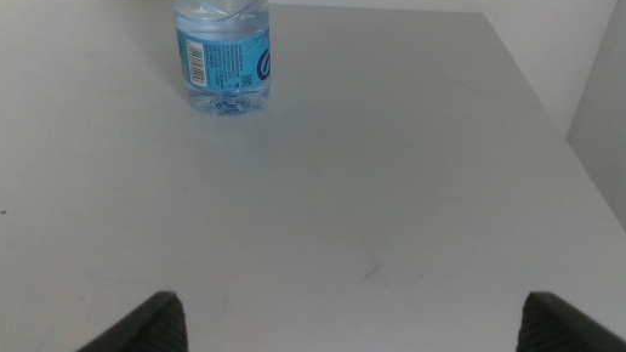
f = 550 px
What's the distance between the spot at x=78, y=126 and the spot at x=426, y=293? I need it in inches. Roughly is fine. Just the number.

11

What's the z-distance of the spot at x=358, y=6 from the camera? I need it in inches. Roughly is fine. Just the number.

24

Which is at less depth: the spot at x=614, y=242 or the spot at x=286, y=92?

spot at x=614, y=242

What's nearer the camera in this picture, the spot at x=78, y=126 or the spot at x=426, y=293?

spot at x=426, y=293

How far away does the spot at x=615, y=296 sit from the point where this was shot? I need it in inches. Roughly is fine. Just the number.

12

